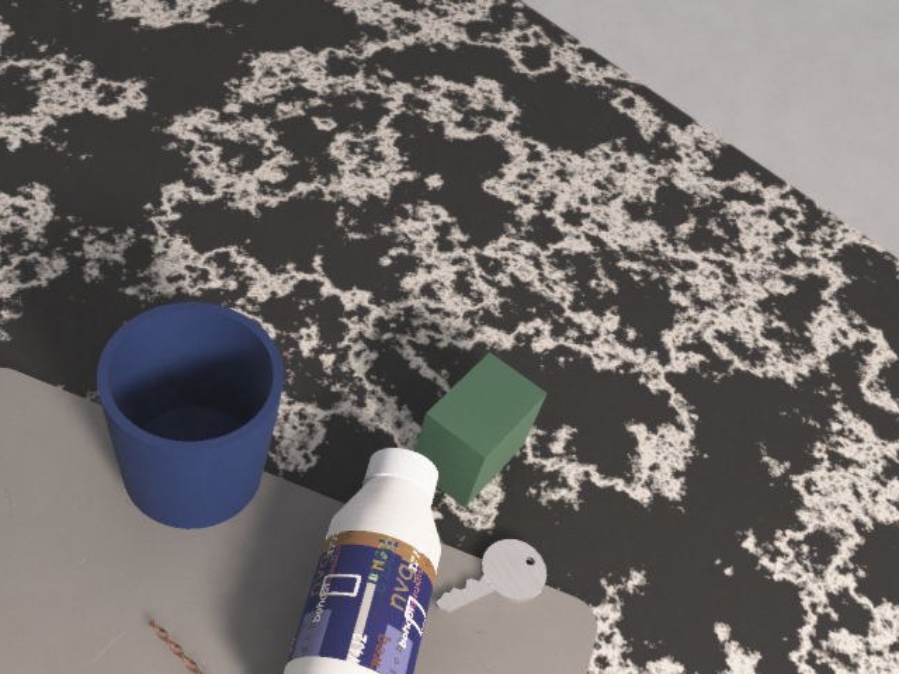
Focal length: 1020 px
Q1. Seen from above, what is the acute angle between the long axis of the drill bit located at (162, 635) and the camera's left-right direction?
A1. 40 deg

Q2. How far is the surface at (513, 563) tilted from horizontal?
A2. 0 deg

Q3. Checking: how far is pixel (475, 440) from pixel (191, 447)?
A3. 4.9 inches

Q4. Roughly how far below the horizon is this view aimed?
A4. 49 deg

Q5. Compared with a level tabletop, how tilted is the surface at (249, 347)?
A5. 86 deg

